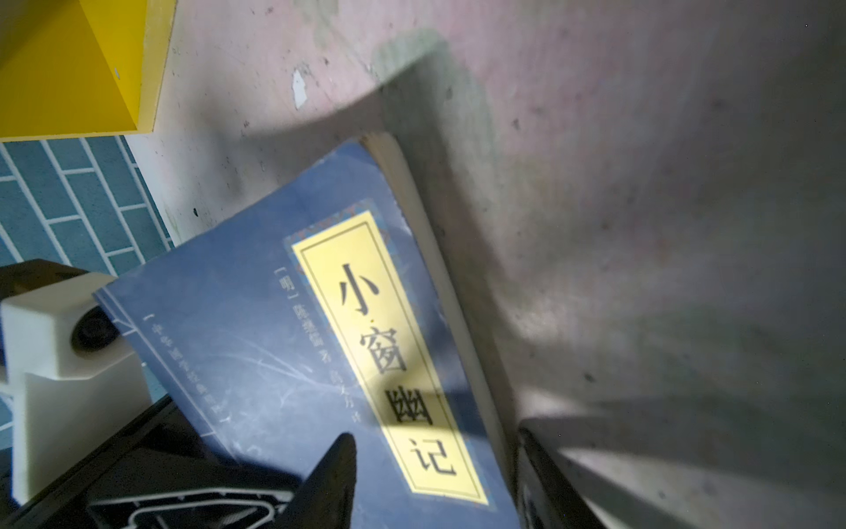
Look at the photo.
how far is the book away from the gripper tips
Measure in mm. 55
